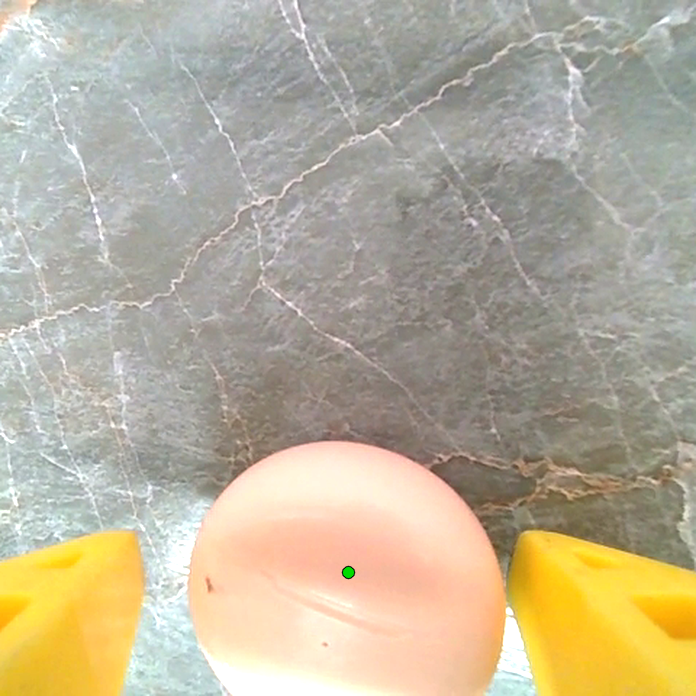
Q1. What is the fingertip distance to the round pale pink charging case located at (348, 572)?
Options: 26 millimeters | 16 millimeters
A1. 16 millimeters

